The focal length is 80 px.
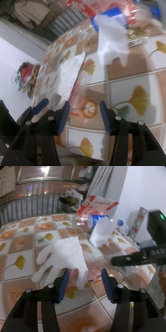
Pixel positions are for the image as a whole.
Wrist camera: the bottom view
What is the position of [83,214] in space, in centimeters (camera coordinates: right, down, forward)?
(0.3, -16.8, 35.7)

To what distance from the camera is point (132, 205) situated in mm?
1285

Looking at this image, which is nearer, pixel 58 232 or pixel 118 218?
pixel 58 232

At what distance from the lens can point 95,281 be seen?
0.167 meters

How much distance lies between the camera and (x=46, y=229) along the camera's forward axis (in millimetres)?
306

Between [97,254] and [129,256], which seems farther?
[97,254]

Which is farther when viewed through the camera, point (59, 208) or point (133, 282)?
point (59, 208)

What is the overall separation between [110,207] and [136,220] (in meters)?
1.317

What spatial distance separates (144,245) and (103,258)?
1.642 meters

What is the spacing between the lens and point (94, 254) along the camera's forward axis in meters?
0.236

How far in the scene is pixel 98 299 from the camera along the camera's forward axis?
13.2 cm

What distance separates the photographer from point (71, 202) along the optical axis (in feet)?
4.706

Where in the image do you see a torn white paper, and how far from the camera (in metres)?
(64, 255), 0.179 metres

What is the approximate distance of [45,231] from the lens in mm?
290

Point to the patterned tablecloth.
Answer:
(14, 245)

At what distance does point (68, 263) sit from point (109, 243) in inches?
7.78

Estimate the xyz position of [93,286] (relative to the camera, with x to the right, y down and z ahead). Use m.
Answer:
(0.023, 0.081, 0.154)

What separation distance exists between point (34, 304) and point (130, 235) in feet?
5.697

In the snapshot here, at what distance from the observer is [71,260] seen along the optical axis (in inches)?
6.85
